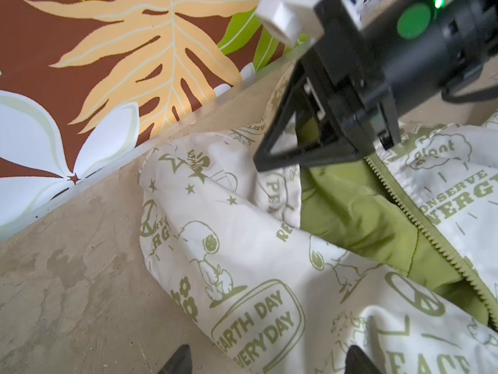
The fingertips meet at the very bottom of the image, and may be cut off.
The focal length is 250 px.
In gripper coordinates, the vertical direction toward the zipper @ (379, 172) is up.
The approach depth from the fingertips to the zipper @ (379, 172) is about 14.8 centimeters.
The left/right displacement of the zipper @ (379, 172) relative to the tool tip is 9.7 centimeters to the right.
